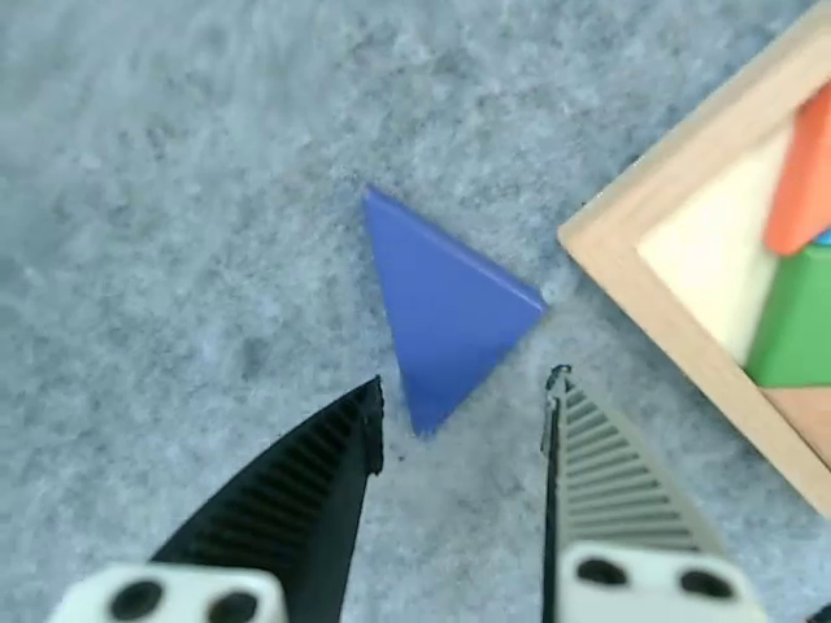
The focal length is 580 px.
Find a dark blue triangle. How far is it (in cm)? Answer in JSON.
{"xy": [460, 310], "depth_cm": 12.3}
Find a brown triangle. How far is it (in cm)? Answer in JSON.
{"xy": [806, 405], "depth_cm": 13.8}
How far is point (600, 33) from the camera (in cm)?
10.6
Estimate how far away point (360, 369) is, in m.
0.139
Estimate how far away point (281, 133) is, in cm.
11.2
